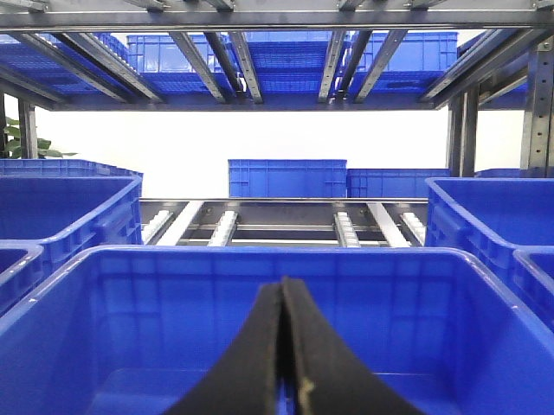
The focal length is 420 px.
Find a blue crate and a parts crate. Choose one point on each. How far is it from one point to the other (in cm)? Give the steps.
Blue crate: at (253, 177), depth ≈ 133.3 cm
Parts crate: at (67, 215), depth ≈ 80.5 cm
Difference in the image plane ≈ 32.9 cm
Depth difference = 133.3 − 80.5 = 52.8 cm
Straight-line distance = √(difference in the image plane² + depth difference²) = √(32.9² + 52.8²) = 62.2 cm
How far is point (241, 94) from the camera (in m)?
1.758
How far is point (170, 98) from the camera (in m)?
1.804
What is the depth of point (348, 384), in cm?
6.9
